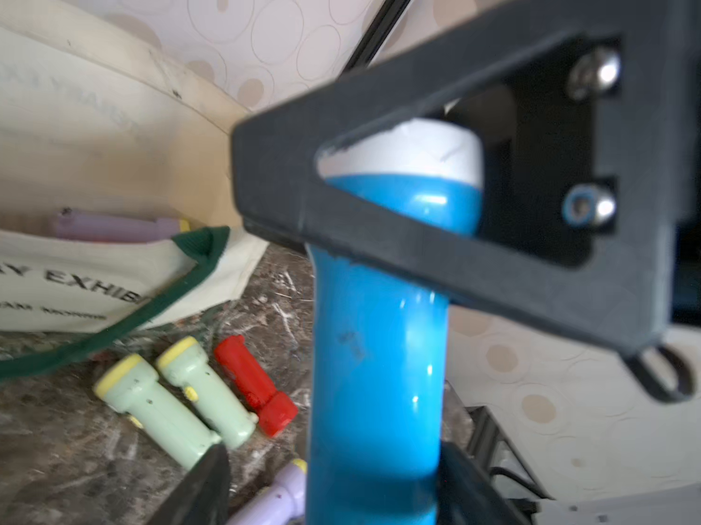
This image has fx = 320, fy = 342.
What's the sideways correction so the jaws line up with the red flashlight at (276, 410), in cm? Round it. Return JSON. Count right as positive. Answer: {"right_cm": -6}
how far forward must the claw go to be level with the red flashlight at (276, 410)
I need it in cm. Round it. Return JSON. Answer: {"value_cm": 20}
